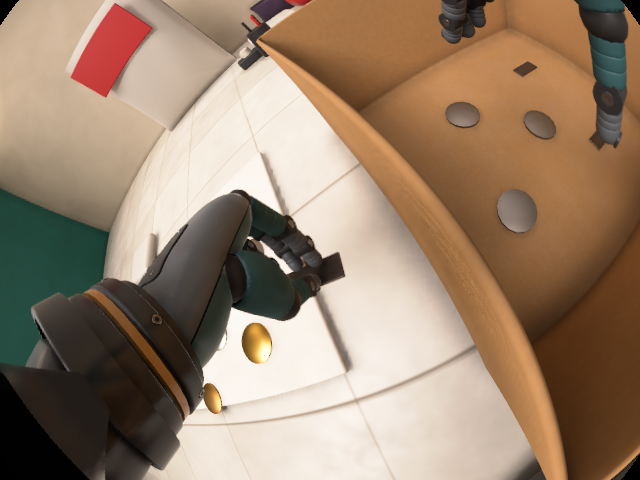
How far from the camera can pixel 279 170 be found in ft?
1.445

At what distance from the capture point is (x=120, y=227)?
1335 millimetres

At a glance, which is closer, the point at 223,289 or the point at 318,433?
the point at 223,289

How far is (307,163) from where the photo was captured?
0.405 meters

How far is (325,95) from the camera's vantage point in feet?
0.326

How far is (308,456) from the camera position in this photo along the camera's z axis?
0.804 feet

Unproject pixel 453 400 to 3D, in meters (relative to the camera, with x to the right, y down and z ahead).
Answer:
(0.152, 0.183, 0.189)

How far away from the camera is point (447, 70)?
29.9 centimetres

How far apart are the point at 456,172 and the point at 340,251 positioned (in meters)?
0.193

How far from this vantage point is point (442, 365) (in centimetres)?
21.1

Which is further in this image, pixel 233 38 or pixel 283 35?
pixel 233 38

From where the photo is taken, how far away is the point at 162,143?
47.79 inches

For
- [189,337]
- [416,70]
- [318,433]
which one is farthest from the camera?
[416,70]

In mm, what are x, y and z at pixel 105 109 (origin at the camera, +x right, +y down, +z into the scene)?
(-1510, -919, 942)

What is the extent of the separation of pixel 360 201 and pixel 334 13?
0.281m

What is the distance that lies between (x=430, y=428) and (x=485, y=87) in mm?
500

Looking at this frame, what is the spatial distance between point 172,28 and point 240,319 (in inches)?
51.42

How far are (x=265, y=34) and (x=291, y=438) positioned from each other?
1.897 feet

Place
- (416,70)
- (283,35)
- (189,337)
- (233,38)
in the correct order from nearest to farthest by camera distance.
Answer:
(189,337), (283,35), (416,70), (233,38)

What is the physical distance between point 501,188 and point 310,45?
31.5cm

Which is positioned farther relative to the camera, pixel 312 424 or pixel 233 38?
pixel 233 38

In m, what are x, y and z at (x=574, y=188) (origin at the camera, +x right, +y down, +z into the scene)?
(0.324, -0.066, 0.161)

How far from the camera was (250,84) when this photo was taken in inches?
27.30
